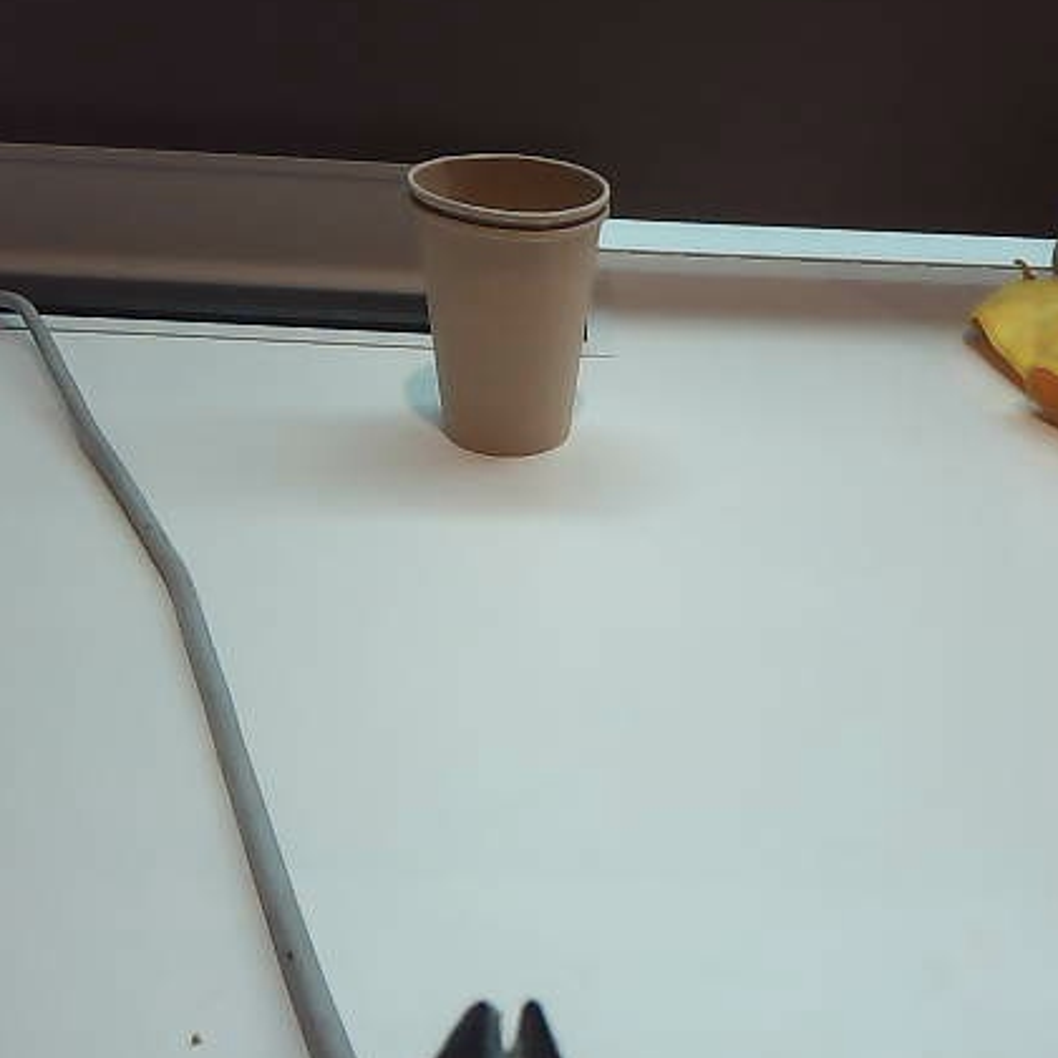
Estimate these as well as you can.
Query: Please check if the tall beige paper cup's width goes beyond 13 centimeters. Return a boolean.
Result: false
Query: Can u tell how long the tall beige paper cup is
Answer in cm.
Result: 11.6 centimeters
Query: Report the depth value at the tall beige paper cup. Answer in cm.
Result: 39.9 centimeters
